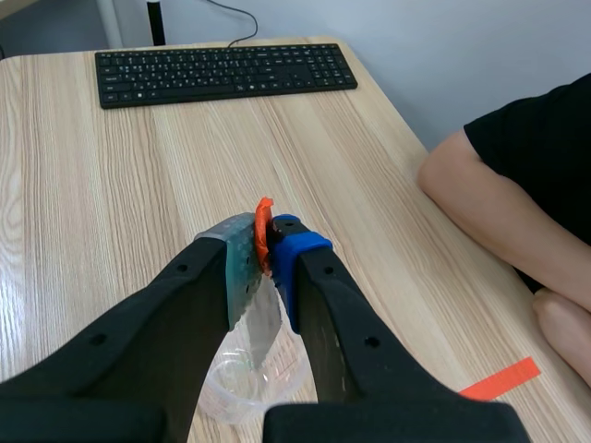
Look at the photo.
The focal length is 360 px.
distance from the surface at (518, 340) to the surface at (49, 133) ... 0.651 meters
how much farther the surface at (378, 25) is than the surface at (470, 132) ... 0.214 meters
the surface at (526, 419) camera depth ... 0.373 meters
